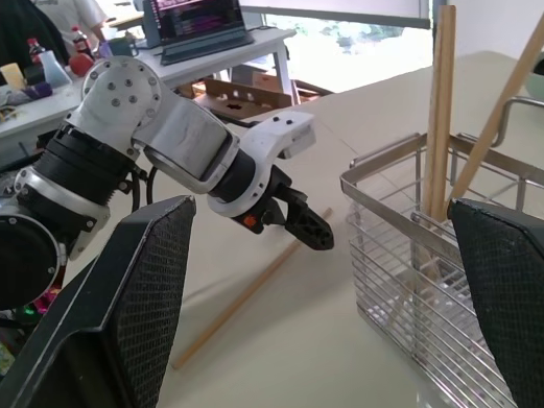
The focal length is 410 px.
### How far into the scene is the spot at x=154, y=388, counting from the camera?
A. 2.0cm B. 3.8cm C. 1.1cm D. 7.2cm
D. 7.2cm

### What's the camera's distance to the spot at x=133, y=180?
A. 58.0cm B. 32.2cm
B. 32.2cm

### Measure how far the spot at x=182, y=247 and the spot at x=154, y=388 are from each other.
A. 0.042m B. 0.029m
B. 0.029m

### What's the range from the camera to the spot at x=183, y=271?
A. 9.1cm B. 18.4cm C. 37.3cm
A. 9.1cm

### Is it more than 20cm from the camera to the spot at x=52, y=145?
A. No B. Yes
B. Yes

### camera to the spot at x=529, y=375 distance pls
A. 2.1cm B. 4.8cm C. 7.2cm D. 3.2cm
C. 7.2cm

